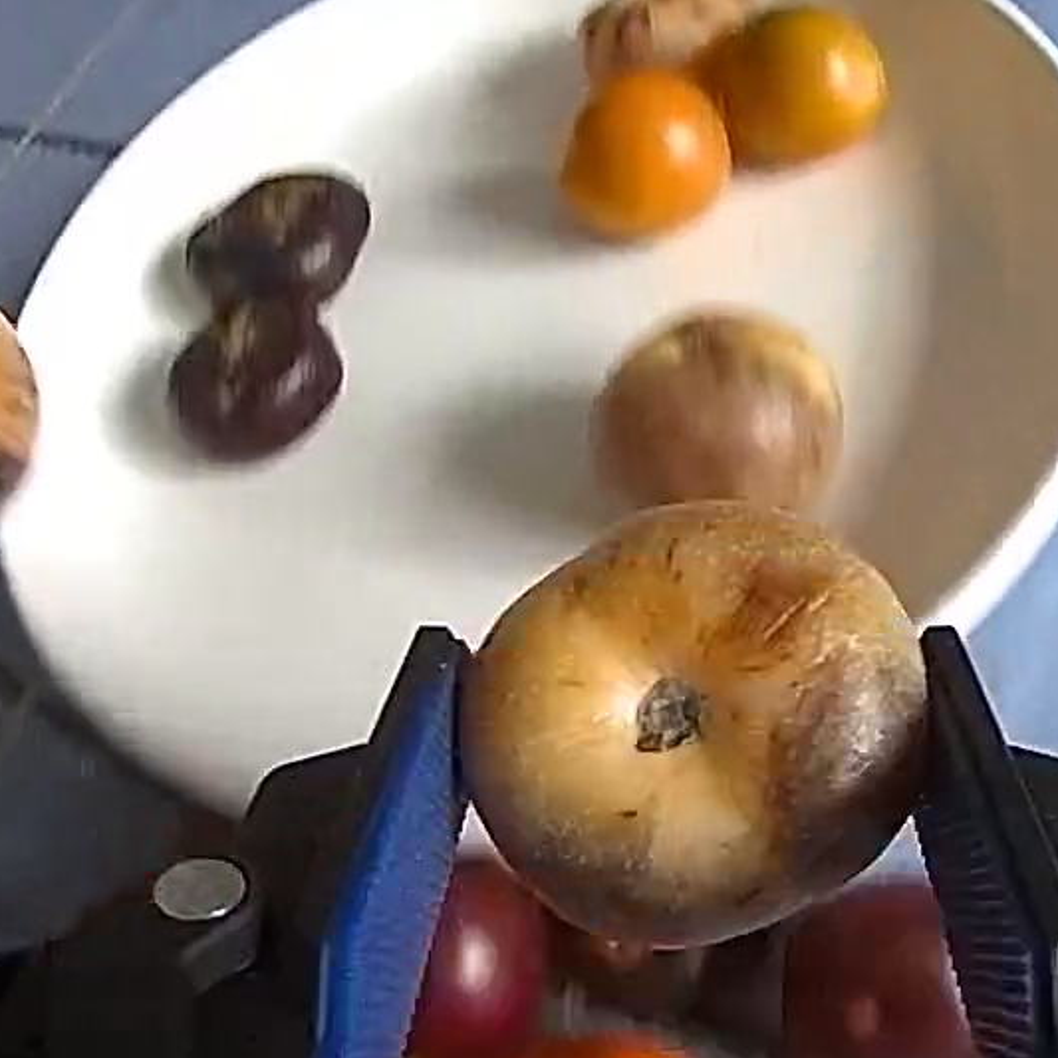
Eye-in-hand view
Question: Can you estimate how wide the brown fruit at <689, 739> actually is? Answer in mm. Roughly is fine. Answer in a sentence.
Answer: I'd put it at 44 millimetres.

Question: the brown fruit at <689, 739> or the white plate at <227, 614> nearer to camera
Answer in a sentence.
Answer: The brown fruit is in front.

